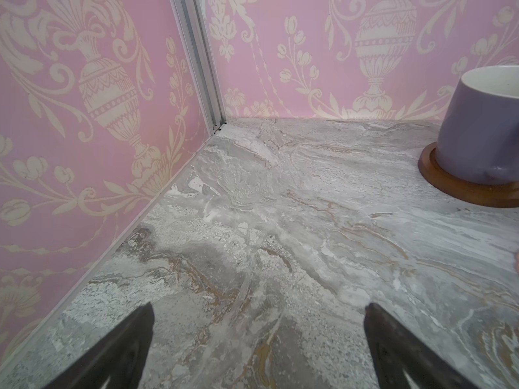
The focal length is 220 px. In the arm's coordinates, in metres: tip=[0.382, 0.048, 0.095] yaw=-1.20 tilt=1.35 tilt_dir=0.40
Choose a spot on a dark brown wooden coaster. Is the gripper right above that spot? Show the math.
Dark brown wooden coaster: pixel (488, 197)
Spot straight below the gripper: (270, 374)
Gap right in the picture ≈ 0.227 m
Gap up in the picture ≈ 0.123 m
Picture right, in the arm's axes = (cos(yaw), sin(yaw)) = (cos(-1.20), sin(-1.20)) = (0.362, -0.932)
Picture up, in the arm's axes = (-sin(yaw), cos(yaw)) = (0.932, 0.362)
Move = gap right × picture right + gap up × picture up = 0.227 × (0.362, -0.932) + 0.123 × (0.932, 0.362) = (0.197, -0.167) m
Target = tip + move = (0.382, 0.048) + (0.197, -0.167) = (0.579, -0.119) m
Length of the move = √(0.197² + (-0.167)²) = 0.258 m
Lined up (within 0.02 m)? 0.258 ≥ 0.02, so no
